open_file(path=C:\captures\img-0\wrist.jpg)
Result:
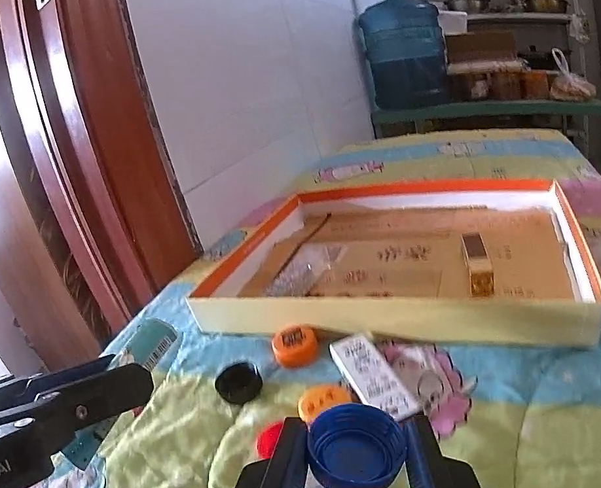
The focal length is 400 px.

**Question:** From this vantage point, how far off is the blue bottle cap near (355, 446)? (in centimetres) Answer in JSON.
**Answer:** {"value_cm": 10.9}

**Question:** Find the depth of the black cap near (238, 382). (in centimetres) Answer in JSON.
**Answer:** {"value_cm": 24.3}

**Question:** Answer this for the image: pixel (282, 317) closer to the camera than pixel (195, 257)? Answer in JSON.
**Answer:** {"value": true}

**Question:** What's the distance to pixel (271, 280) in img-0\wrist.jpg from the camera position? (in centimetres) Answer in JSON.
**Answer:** {"value_cm": 37.3}

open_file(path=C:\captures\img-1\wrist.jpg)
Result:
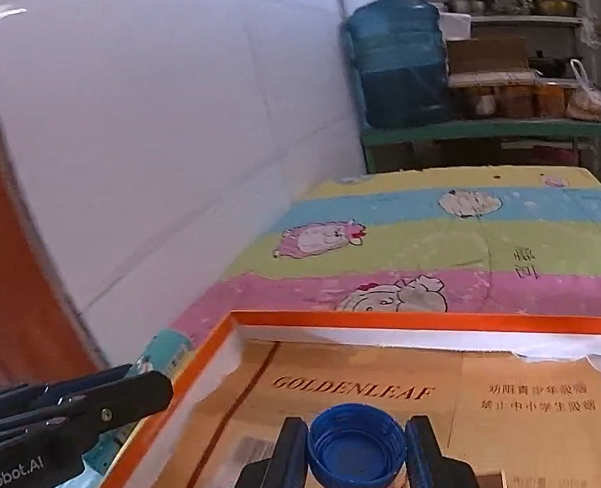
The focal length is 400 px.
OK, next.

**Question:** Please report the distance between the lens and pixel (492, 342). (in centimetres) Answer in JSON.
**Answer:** {"value_cm": 24.4}

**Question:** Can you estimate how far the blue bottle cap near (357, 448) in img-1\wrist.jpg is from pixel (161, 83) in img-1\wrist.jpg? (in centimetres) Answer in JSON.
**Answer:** {"value_cm": 44.9}

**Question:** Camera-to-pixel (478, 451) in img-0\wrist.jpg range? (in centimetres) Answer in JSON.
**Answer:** {"value_cm": 15.8}

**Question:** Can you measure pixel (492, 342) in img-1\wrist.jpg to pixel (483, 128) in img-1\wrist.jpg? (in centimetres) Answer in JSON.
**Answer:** {"value_cm": 91.4}

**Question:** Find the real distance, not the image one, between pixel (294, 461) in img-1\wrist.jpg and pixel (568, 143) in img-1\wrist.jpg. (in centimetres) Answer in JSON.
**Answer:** {"value_cm": 214.8}

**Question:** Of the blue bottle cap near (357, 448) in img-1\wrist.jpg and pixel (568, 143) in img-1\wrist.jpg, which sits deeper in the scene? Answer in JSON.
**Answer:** {"value": "pixel (568, 143) in img-1\\wrist.jpg"}

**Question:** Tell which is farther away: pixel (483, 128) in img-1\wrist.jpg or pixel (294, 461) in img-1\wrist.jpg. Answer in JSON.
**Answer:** {"value": "pixel (483, 128) in img-1\\wrist.jpg"}

